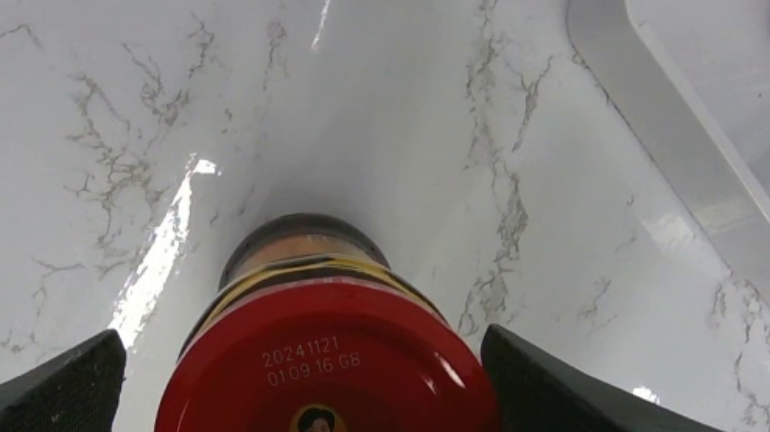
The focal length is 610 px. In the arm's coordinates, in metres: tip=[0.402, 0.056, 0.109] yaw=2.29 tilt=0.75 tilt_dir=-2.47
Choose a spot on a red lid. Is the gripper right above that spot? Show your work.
Red lid: at (330, 431)
Going straight down, the gripper lands at: (298, 342)
Gap right in the image ~ 0.005 m
Gap up in the image ~ -0.007 m
Image right, in the arm's axes = (cos(yaw), sin(yaw)) = (cos(2.29), sin(2.29)) = (-0.659, 0.752)
Image up, in the arm's axes = (-sin(yaw), cos(yaw)) = (-0.752, -0.659)
Move = gap right * image right + gap up * image up = 0.005 * (-0.659, 0.752) + (-0.007) * (-0.752, -0.659) = (0.002, 0.008) m
Goal = tip + move = (0.402, 0.056) + (0.002, 0.008) = (0.404, 0.064) m
Distance to move = sqrt(0.002**2 + 0.008**2) = 0.008 m
Lined up (within 0.02 m)? 0.008 < 0.02, so yes
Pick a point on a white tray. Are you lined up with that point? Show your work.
White tray: at (672, 19)
Going straight down, the gripper lands at: (298, 342)
Gap right in the image ~ 0.145 m
Gap up in the image ~ 0.099 m
Image right, in the arm's axes = (cos(yaw), sin(yaw)) = (cos(2.29), sin(2.29)) = (-0.659, 0.752)
Image up, in the arm's axes = (-sin(yaw), cos(yaw)) = (-0.752, -0.659)
Move = gap right * image right + gap up * image up = 0.145 * (-0.659, 0.752) + 0.099 * (-0.752, -0.659) = (-0.170, 0.044) m
Goal = tip + move = (0.402, 0.056) + (-0.170, 0.044) = (0.232, 0.100) m
Distance to move = sqrt((-0.170)**2 + 0.044**2) = 0.176 m
Lined up (within 0.02 m)? 0.176 >= 0.02, so no
